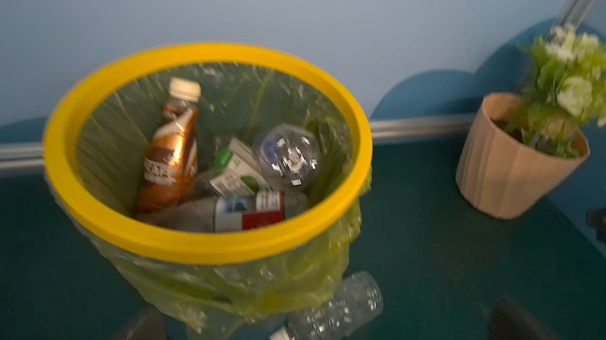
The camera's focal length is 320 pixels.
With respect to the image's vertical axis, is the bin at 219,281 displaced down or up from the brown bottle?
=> Down
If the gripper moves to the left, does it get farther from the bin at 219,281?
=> No
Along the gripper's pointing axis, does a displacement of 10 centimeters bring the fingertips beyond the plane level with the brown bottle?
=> No
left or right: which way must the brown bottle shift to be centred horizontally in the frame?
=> Right
